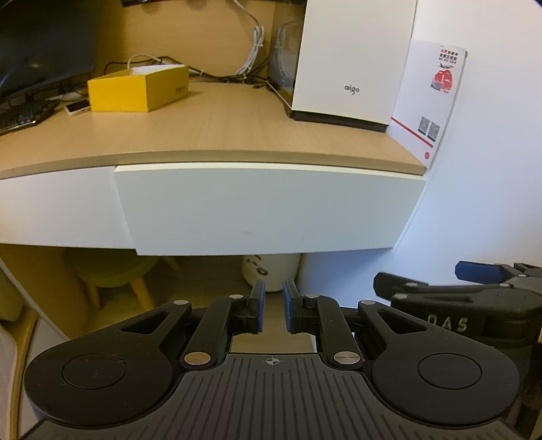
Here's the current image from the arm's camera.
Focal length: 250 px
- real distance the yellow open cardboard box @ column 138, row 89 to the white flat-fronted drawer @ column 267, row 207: 34.3 cm
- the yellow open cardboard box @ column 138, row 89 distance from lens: 38.6 cm
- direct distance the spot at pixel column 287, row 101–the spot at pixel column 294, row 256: 67.1 cm
